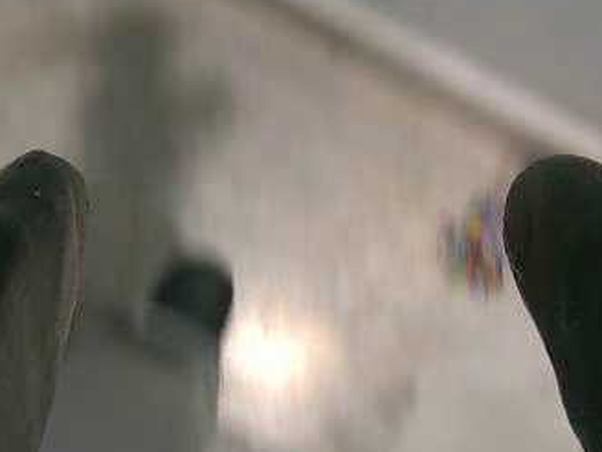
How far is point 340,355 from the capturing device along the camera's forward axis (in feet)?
2.177

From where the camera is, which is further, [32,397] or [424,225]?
[424,225]

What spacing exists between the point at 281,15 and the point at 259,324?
26.9cm

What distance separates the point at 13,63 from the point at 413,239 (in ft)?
1.274

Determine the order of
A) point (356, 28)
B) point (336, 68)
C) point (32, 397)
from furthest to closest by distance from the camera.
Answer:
point (336, 68) > point (356, 28) > point (32, 397)

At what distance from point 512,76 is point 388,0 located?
107 mm

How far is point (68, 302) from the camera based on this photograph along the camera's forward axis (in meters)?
0.099

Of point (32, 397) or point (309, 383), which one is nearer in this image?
point (32, 397)

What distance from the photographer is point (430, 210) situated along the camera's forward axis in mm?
668

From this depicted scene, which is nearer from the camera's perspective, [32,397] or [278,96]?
[32,397]

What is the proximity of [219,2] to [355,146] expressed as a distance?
0.177 meters

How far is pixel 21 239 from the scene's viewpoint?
0.070m

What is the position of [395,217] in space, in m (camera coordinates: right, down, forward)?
(0.082, -0.009, 0.666)

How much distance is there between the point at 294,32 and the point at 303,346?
0.904 ft

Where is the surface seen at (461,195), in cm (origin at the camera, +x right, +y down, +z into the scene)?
(14.0, -2.8, 67.1)

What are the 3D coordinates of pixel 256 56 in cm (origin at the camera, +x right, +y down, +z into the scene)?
(-4.1, -15.2, 64.9)

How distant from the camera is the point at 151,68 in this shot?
64.1 centimetres

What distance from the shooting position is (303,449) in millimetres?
661

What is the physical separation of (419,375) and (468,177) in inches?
7.02

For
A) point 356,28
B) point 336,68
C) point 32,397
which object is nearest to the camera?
point 32,397

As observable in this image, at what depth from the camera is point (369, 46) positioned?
1.966ft

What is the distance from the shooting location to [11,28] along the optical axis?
62.8cm

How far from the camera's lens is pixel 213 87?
0.647 metres
